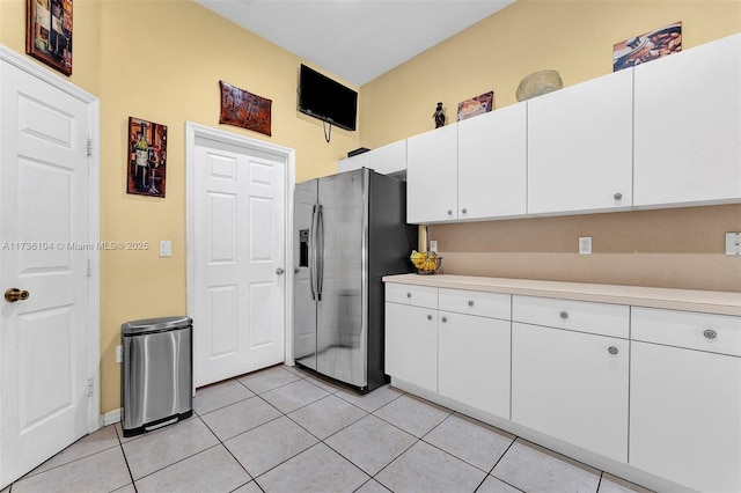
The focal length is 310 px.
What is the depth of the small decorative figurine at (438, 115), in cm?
286.3
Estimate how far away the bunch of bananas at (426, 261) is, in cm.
271.3
